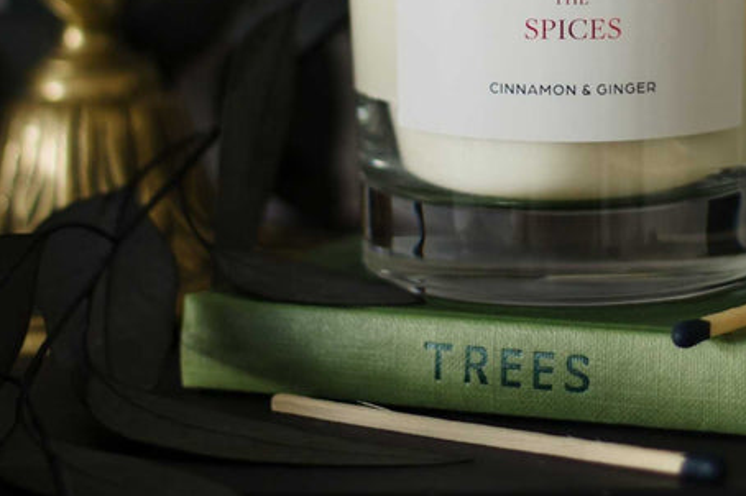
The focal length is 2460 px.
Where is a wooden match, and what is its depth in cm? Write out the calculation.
Pixel: (503, 437)
Edge pixels: (270, 404), (720, 470)
Apparent size = √((720 - 270)² + (470 - 404)²) = 455 px
True size ≈ 8.0 cm
Depth = focal length · true size / apparent size = 2460 · 8.0 / 455 = 43.3 cm
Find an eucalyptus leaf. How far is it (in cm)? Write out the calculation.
Pixel: (234, 431)
Edge pixels: (89, 404), (454, 460)
Apparent size = √((454 - 89)² + (460 - 404)²) = 369 px
True size ≈ 6.4 cm
Depth = focal length · true size / apparent size = 2460 · 6.4 / 369 = 42.7 cm
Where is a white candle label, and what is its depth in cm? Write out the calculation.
Pixel: (569, 9)
Edge pixels: (398, 12), (743, 9)
Apparent size = √((743 - 398)² + (12 - 9)²) = 345 px
True size ≈ 6.3 cm
Depth = focal length · true size / apparent size = 2460 · 6.3 / 345 = 44.9 cm
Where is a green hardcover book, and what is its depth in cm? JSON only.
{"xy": [700, 386], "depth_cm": 43.8}
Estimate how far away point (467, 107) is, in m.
0.456
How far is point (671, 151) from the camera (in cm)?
45.9
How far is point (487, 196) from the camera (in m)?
0.457
